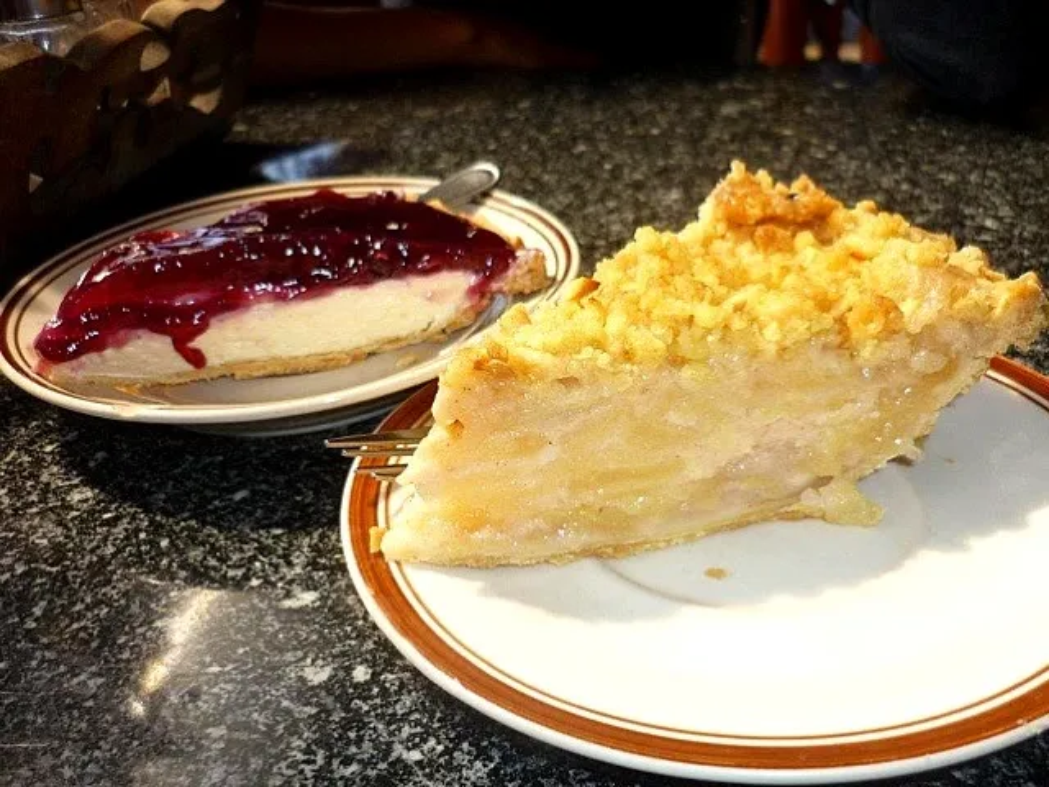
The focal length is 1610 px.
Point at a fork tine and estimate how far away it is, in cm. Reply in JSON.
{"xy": [379, 440], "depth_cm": 38.5}
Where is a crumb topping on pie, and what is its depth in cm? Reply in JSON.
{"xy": [764, 281], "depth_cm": 38.9}
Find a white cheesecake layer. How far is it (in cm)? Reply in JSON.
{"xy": [292, 330], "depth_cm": 45.6}
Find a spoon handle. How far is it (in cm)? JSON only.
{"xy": [464, 186], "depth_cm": 53.0}
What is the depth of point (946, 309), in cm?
36.9
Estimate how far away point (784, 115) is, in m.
0.64
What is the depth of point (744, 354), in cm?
36.5
